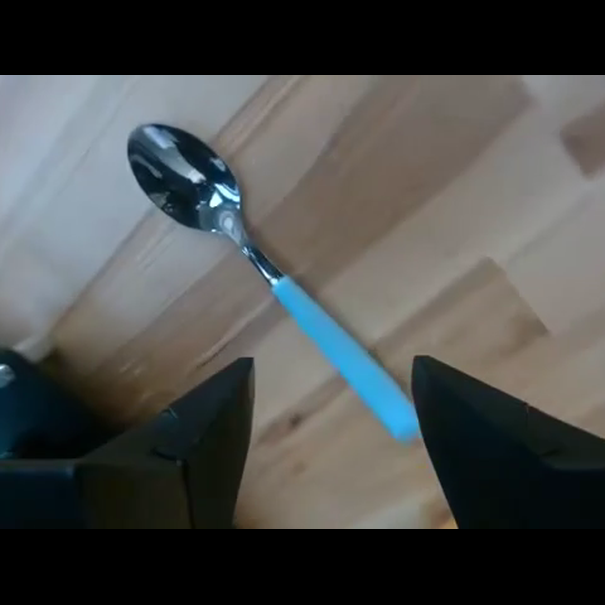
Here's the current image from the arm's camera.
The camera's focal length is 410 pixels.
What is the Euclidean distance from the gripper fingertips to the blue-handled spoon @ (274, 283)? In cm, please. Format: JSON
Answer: {"result_cm": 5.2}
